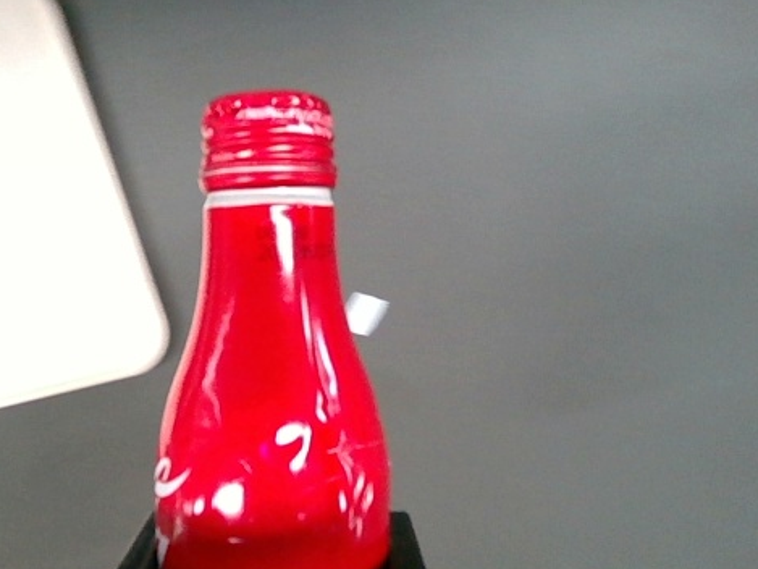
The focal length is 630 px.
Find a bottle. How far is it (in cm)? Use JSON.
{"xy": [272, 472], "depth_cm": 11.3}
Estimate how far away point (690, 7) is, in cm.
38.8
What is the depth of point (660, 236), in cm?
43.5
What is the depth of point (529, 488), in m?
0.50
